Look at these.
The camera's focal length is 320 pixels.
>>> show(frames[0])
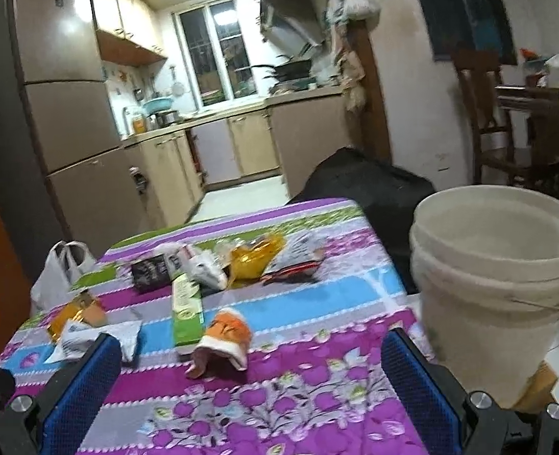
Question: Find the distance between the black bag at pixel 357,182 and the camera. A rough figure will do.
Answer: 1417 mm

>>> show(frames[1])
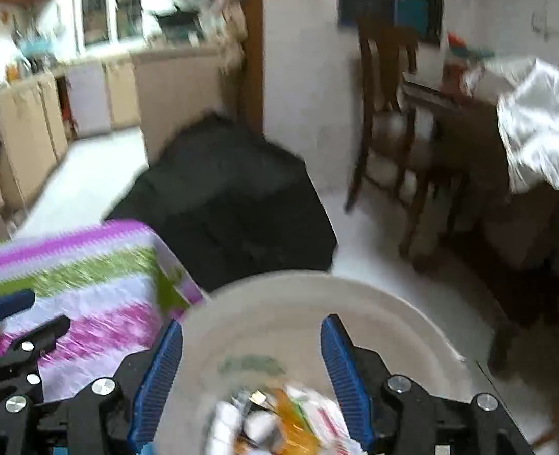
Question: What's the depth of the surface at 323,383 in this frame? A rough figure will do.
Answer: 380 mm

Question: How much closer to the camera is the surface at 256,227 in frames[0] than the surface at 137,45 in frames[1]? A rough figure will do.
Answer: 2025 mm

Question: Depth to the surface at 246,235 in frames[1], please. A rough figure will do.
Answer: 1046 mm

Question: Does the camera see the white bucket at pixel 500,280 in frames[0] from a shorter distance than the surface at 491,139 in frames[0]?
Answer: yes

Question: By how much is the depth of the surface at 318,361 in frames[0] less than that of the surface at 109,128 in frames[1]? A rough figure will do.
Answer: 2368 mm

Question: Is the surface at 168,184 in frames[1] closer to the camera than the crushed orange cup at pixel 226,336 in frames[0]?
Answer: no

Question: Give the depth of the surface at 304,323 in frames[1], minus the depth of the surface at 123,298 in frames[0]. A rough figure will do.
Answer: -120 mm

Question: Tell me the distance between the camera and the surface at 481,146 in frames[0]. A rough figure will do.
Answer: 1483 mm

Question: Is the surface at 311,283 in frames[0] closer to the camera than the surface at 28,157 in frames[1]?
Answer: yes

